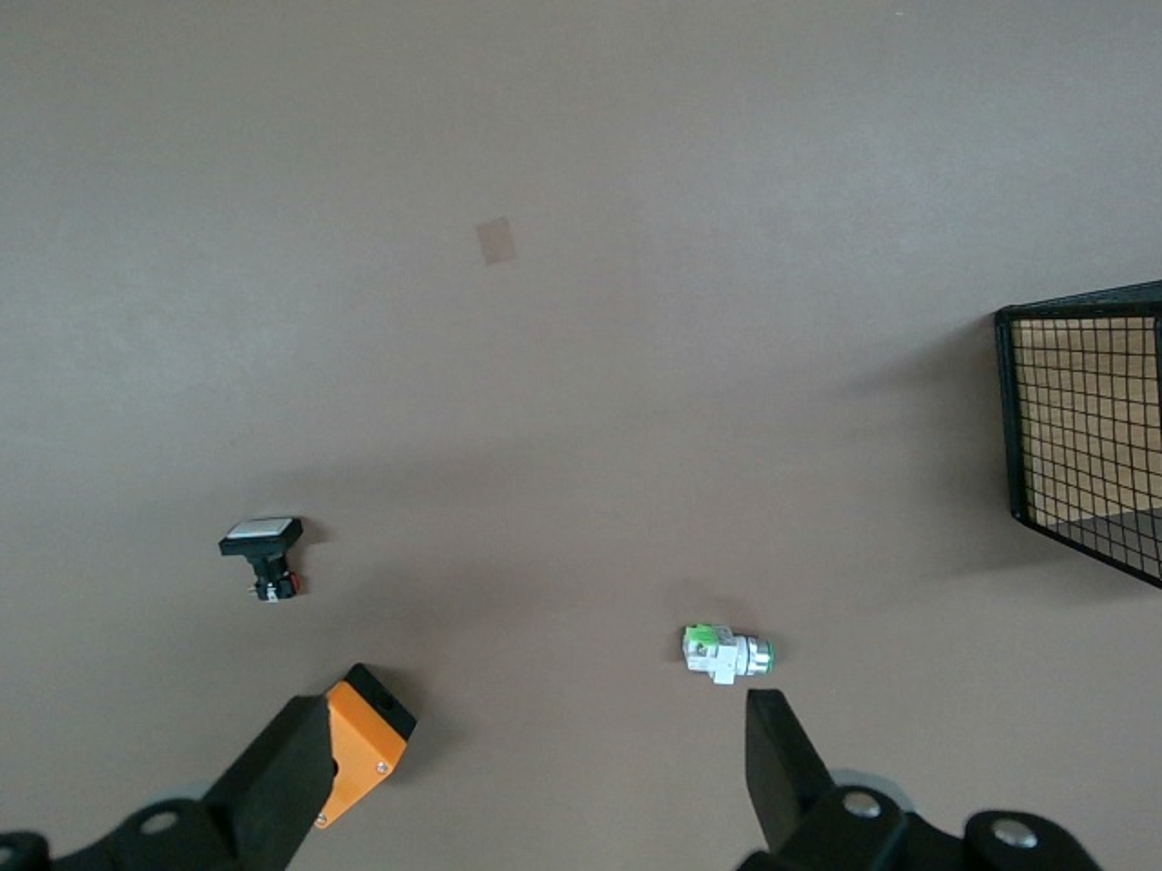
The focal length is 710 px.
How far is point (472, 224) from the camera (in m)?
0.497
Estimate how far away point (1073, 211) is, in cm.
47.9
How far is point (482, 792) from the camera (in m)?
0.573
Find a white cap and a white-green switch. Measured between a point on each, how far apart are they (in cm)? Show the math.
White cap: at (265, 548), depth ~ 50.9 cm
White-green switch: at (727, 652), depth ~ 50.5 cm
Difference across the image ~ 34.2 cm
Depth difference = 50.9 - 50.5 = 0.4 cm
Total distance = sqrt(difference across the image**2 + depth difference**2) = sqrt(34.2**2 + 0.4**2) = 34.2 cm
